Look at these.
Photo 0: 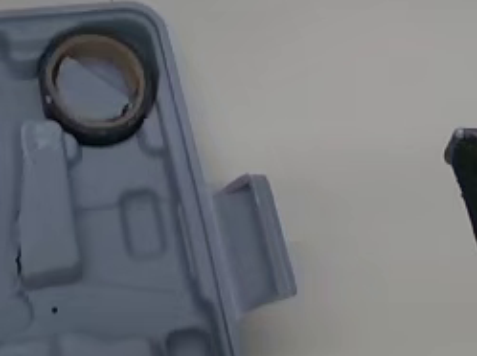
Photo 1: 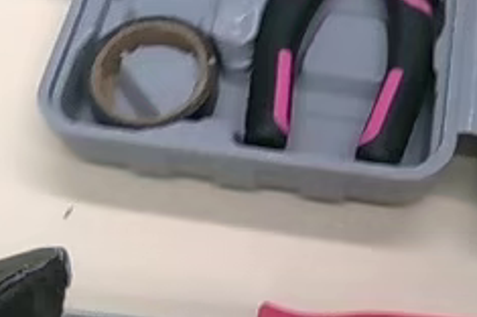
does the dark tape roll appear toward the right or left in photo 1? Left
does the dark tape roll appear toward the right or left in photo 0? Left
